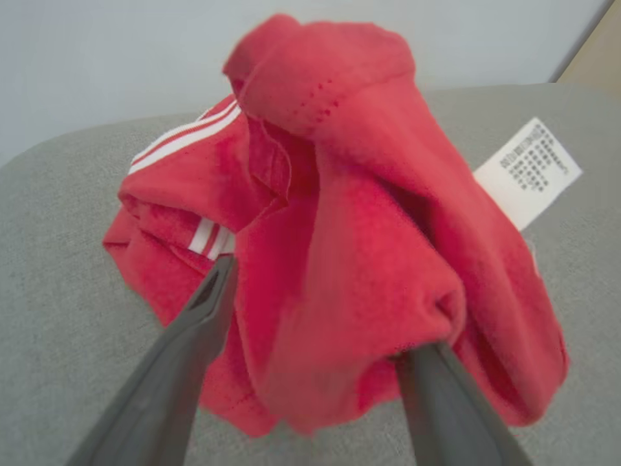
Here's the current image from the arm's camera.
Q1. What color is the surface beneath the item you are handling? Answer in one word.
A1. Grey

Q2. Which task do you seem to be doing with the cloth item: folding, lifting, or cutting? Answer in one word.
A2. Lifting

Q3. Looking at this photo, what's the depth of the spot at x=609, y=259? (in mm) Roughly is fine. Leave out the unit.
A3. 273

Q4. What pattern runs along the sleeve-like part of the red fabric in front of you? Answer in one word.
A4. Stripes

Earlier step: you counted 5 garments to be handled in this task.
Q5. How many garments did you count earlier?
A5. You counted 5 garments earlier.

